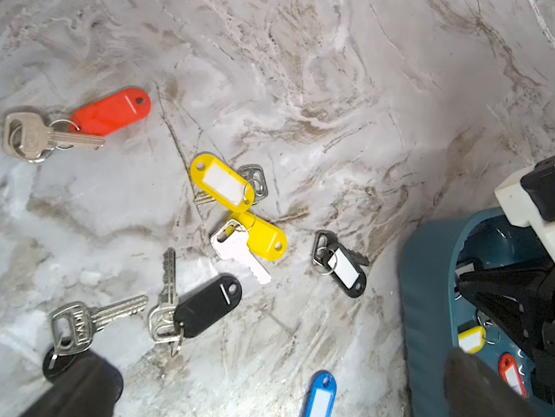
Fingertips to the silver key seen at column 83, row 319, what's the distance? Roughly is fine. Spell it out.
One hundred seventy-six millimetres.

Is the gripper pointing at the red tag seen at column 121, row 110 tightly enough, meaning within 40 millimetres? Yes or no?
No.

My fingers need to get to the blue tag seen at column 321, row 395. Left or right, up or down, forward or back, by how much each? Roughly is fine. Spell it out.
Right thirty millimetres, down one hundred eighty millimetres, forward one hundred fourteen millimetres.

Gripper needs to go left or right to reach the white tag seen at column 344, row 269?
Right.

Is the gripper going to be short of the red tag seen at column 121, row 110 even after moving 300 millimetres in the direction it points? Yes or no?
No.

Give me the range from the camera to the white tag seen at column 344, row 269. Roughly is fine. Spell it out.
Two hundred ninety-six millimetres.

